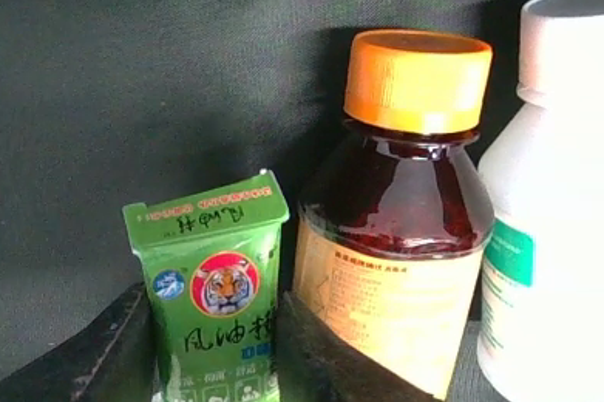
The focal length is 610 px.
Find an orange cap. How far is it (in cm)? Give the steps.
Location: (413, 81)
Edges: (350, 72), (484, 90)
Size in pixels = √((484 - 350)² + (90 - 72)²) = 135 px
True size ≈ 2.8 cm
Depth = focal length × true size / size in pixels = 610 × 2.8 / 135 = 12.7 cm
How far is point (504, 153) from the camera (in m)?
0.140
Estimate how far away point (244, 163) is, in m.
0.170
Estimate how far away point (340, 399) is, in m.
0.081
